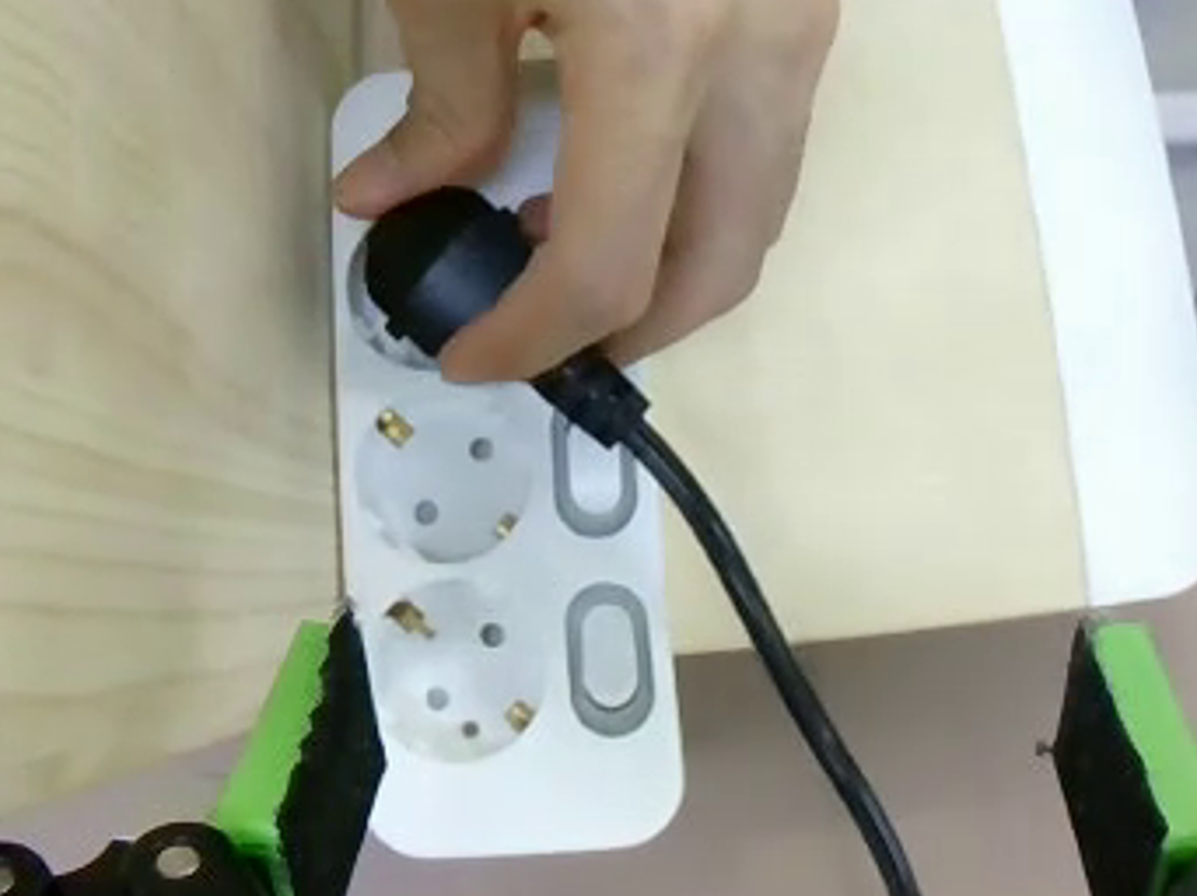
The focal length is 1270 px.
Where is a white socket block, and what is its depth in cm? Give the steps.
Position in the image: (505, 558)
Edge pixels: (345, 546), (655, 514)
Size in pixels = sqrt((655 - 345)^2 + (546 - 514)^2) = 312 px
Physical size: about 7.0 cm
Depth = focal length * physical size / size in pixels = 1270 * 7.0 / 312 = 28.5 cm
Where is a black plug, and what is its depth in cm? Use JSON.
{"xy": [442, 253], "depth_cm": 22.6}
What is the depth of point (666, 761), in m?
0.252
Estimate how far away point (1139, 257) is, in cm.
31.7
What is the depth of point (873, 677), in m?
0.346
